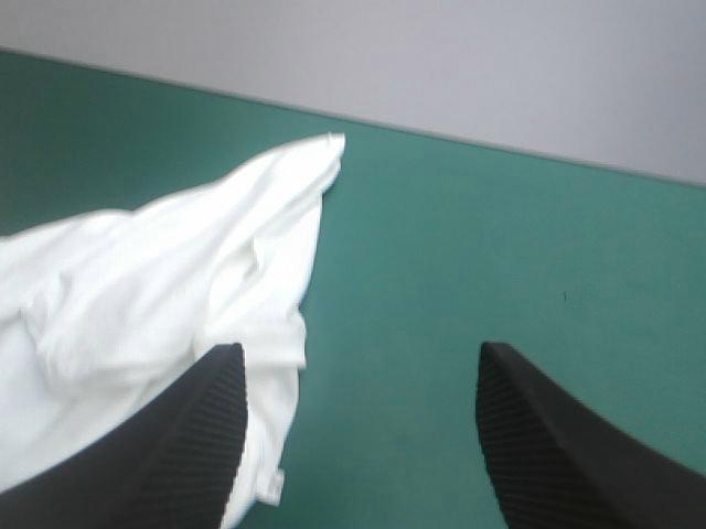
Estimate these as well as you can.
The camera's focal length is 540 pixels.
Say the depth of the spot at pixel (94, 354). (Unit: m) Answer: 0.315 meters.
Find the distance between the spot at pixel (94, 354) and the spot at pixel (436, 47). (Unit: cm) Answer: 34.6 centimeters.
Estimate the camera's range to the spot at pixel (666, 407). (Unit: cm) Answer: 35.4 centimeters.
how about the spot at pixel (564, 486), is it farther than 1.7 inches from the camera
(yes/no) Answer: Yes.
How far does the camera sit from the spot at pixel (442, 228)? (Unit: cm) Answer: 38.5 centimeters.
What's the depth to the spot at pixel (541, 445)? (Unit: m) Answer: 0.086 meters.
